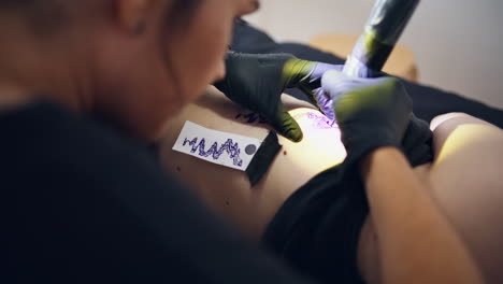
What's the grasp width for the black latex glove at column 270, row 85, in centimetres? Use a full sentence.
For the black latex glove at column 270, row 85, the width is 8.9 centimetres.
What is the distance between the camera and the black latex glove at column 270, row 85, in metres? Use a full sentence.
Relative to the camera, the black latex glove at column 270, row 85 sits at a depth of 0.746 metres.
